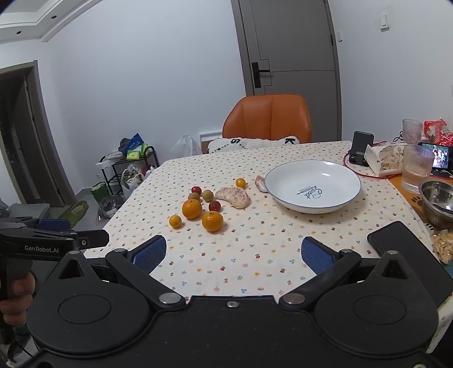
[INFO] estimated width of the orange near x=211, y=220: 38 millimetres
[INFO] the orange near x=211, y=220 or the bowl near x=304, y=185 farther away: The bowl
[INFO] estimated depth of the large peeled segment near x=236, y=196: 451 millimetres
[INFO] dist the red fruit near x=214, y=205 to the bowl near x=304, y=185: 207 millimetres
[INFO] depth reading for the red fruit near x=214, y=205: 431 millimetres
